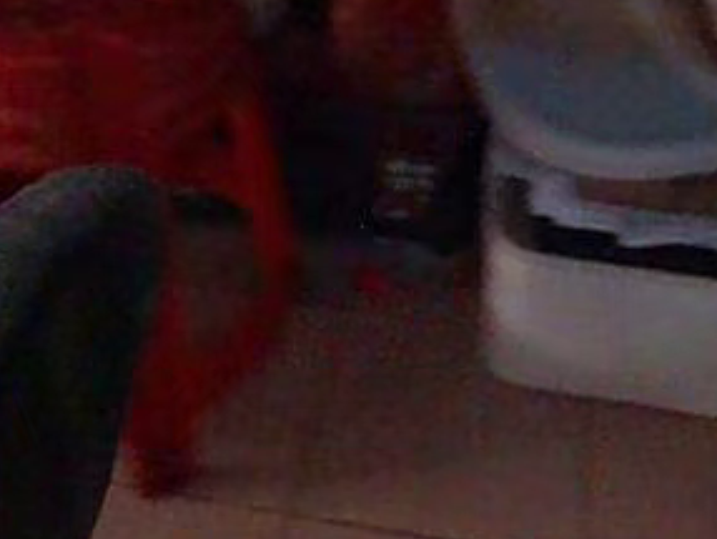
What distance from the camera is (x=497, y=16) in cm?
103.4

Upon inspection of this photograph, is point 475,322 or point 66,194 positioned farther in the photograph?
point 475,322

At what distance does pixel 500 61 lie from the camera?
98.0 cm

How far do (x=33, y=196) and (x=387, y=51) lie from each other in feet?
3.258

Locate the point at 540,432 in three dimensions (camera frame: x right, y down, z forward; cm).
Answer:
(18.0, 15.8, 102.1)

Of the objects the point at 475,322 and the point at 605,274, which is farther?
the point at 475,322

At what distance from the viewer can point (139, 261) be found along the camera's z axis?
92 mm

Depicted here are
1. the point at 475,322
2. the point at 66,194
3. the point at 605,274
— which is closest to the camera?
the point at 66,194

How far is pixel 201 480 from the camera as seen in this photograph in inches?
38.62

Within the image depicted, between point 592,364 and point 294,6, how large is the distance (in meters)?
0.489

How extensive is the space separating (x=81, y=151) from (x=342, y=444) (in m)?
0.418

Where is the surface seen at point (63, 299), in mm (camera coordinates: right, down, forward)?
(-21, 2, 76)

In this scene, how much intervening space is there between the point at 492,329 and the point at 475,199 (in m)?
0.183

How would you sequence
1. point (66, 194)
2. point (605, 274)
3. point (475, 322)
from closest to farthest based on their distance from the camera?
point (66, 194)
point (605, 274)
point (475, 322)

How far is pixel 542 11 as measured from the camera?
1046 millimetres

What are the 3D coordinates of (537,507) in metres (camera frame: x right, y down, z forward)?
(0.167, 0.218, 0.968)

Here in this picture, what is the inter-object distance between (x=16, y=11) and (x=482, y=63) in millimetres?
441

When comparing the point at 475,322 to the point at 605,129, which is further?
the point at 475,322

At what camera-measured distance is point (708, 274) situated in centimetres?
89.5

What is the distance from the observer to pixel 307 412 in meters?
1.032

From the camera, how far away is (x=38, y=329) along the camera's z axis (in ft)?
0.240

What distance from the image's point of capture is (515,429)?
1.023 meters

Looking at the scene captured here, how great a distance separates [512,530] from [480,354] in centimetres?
20.0
